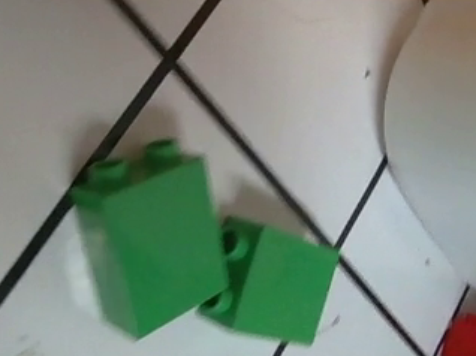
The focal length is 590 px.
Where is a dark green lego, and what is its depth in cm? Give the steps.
Location: (145, 210)
Endpoints: (132, 160), (175, 317)
Size in the image = sqrt((175 - 132)^2 + (317 - 160)^2) = 163 px
Physical size ≈ 4.1 cm
Distance from the camera = focal length * physical size / size in the image = 590 * 4.1 / 163 = 14.8 cm
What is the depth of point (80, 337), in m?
0.152
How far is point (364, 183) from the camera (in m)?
0.217
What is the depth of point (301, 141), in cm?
19.3
